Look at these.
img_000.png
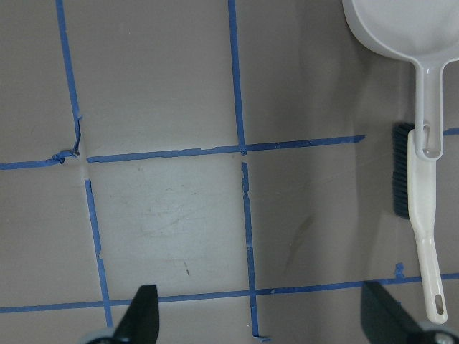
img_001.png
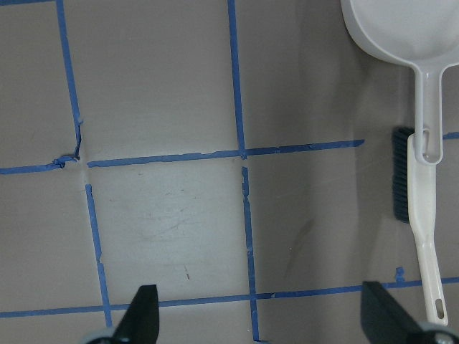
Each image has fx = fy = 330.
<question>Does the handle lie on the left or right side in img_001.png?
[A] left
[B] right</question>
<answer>B</answer>
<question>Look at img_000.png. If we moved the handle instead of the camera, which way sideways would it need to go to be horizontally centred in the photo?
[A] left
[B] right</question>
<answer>A</answer>
